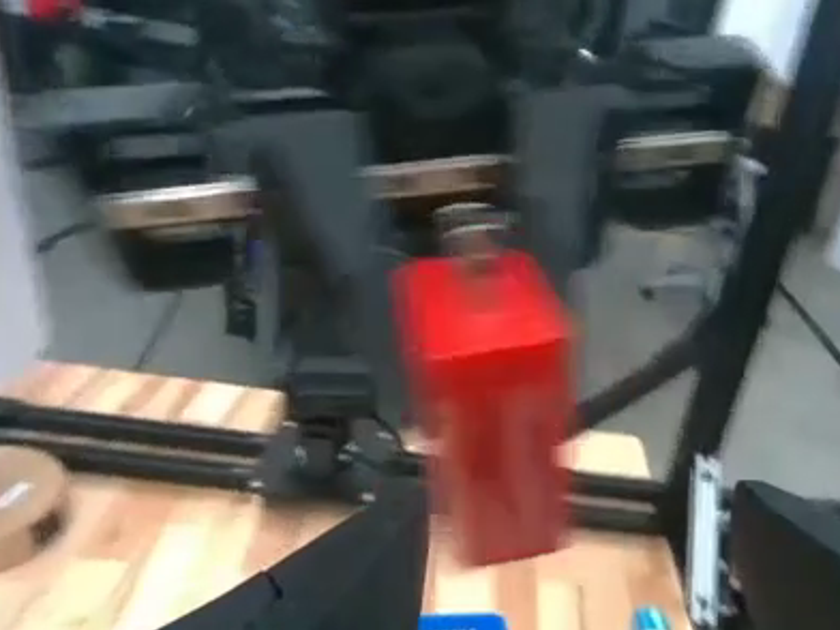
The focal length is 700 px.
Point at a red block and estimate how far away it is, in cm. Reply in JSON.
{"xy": [485, 318], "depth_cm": 13.4}
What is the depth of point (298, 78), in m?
0.184
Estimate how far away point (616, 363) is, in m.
3.052
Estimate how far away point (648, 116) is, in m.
0.200
